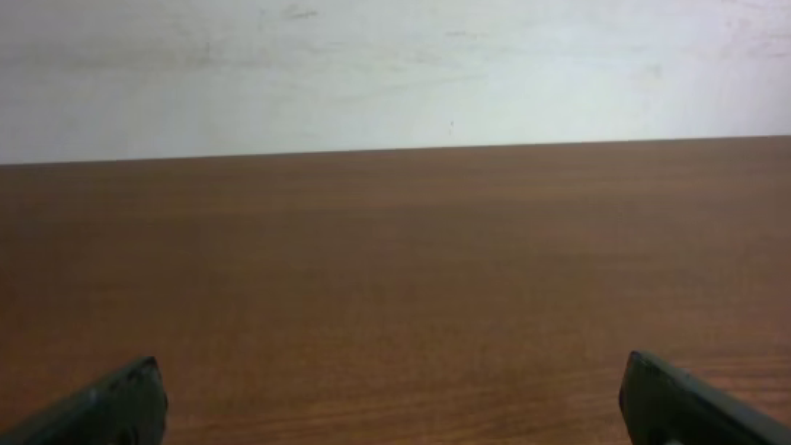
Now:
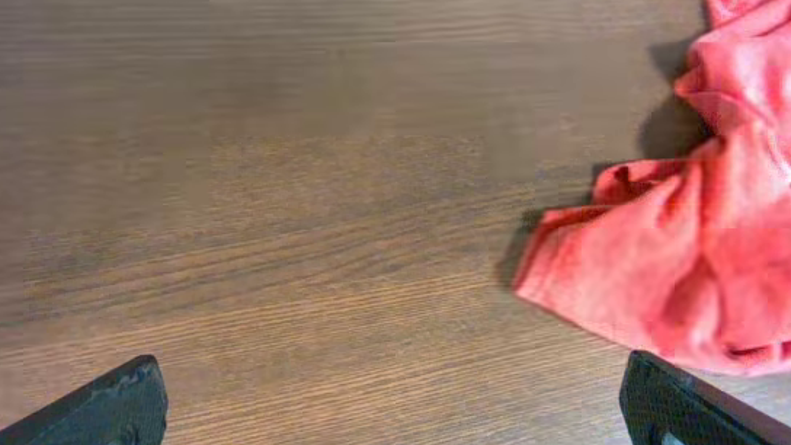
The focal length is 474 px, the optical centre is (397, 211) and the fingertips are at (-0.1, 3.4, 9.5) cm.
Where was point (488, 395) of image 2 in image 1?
out of view
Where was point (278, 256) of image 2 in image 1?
[410, 412]
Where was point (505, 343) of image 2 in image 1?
out of view
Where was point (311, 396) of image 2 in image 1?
out of view
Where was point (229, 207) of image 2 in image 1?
[366, 368]
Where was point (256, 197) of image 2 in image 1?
[391, 361]
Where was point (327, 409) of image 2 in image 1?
out of view
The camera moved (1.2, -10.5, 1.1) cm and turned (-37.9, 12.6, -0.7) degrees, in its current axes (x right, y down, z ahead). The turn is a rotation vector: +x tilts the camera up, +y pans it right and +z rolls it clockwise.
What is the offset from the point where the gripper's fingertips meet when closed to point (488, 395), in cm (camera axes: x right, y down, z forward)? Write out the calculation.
Match in image 1: out of view, so can't triangulate
Estimated depth: about 27.0 cm
Right of the camera = (x - centre x) * depth / focal length = (488 - 397) * 27.0 / 474 = 5.2 cm
Down from the camera = (y - centre y) * depth / focal length = (395 - 211) * 27.0 / 474 = 10.5 cm
From the fingertips = (right, down, depth) - fingertips = (5.2, 10.5, 27.0) - (-0.1, 3.4, 9.5) = (5.3, 7.1, 17.5) cm
Between the fingers? no
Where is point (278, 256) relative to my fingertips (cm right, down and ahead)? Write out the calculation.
Match in image 1: (410, 412)
Lens distortion: small
With the camera's turn undone = (410, 412) rotated by (37.9, -12.6, 0.7) degrees = (302, 83)
Disparity in y = 83 - 256 = -173 px
Pixels from centre = 83 - 211 = -128 px
Depth = (focal length * move down - pixels from centre * move ahead) / disparity = (474 * (-10.5) - (-128) * 1.1) / (-173) = (-4977 - (-140.8)) / (-173) = -4836.2 / (-173) = 28.0 cm
Right of the camera = (x - centre x) * depth / focal length = (278 - 397) * 28.0 / 474 = -7.0 cm
Down from the camera = (y - centre y) * depth / focal length = (256 - 211) * 28.0 / 474 = 2.7 cm
From the fingertips = (right, down, depth) - fingertips = (-7.0, 2.7, 28.0) - (-0.1, 3.4, 9.5) = (-6.9, -0.7, 18.5) cm
Between the fingers? no
